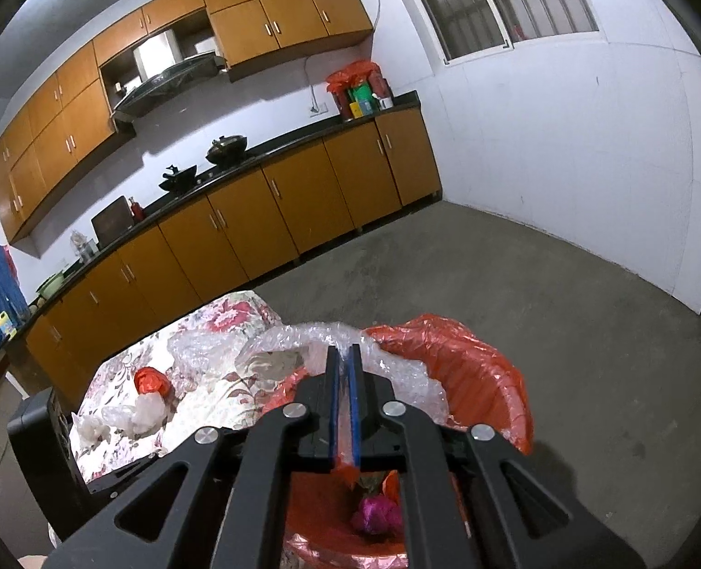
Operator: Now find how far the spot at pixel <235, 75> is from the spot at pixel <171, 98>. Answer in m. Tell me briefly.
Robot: Approximately 0.55 m.
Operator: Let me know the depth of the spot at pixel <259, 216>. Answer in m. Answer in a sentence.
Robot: It's about 1.64 m away.
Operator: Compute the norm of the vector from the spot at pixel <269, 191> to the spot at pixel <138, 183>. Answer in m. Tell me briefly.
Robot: Estimated: 1.21 m.
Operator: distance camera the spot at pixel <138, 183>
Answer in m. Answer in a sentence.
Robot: It's roughly 1.67 m from the lens.
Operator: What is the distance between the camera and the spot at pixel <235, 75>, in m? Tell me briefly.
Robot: About 1.53 m from the camera.
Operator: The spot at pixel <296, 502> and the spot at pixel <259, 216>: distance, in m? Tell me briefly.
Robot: Best guess: 1.63 m.
